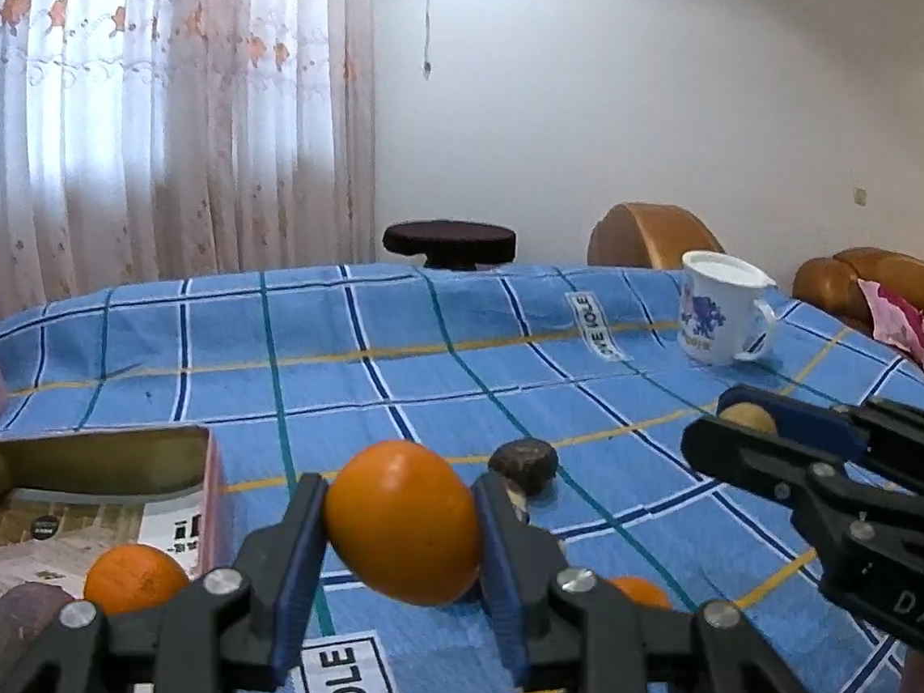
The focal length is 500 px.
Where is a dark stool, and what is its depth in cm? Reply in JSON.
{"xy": [447, 243], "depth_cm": 208.1}
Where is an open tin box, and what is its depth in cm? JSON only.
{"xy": [91, 449], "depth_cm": 23.1}
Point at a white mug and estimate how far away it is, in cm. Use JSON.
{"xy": [726, 312], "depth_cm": 40.4}
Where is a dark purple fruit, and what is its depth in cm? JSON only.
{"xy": [27, 623], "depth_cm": 11.3}
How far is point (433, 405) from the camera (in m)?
0.36
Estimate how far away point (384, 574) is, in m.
0.10
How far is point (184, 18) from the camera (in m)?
1.07
